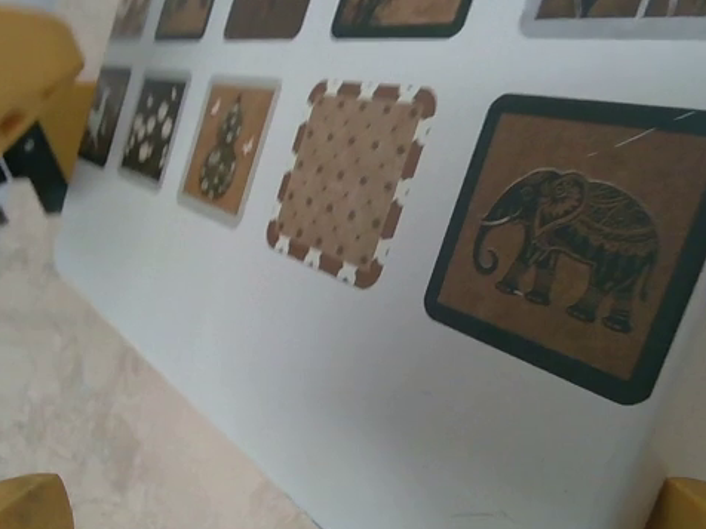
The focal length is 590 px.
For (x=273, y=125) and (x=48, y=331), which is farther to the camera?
(x=48, y=331)

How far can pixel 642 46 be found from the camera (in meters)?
0.081

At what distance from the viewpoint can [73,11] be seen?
0.593 metres

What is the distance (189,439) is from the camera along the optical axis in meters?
0.298

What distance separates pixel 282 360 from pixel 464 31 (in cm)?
7.3

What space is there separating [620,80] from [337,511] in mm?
85

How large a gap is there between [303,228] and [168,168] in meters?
0.074

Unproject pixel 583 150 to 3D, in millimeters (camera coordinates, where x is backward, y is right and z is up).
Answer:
(-84, 33, 16)

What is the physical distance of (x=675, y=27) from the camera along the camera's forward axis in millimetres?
79

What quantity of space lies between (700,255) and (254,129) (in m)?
0.106

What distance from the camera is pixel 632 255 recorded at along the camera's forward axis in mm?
77

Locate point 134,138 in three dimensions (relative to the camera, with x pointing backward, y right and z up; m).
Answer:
(-0.204, -0.076, 0.044)

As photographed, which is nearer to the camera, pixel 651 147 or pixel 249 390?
pixel 651 147

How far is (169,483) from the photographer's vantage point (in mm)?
303

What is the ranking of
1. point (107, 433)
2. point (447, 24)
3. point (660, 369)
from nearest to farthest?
1. point (660, 369)
2. point (447, 24)
3. point (107, 433)

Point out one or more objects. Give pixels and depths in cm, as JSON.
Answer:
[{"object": "box wall", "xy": [370, 387], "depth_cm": 10.4}]

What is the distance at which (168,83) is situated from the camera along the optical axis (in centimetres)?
19.0

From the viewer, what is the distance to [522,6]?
95 mm
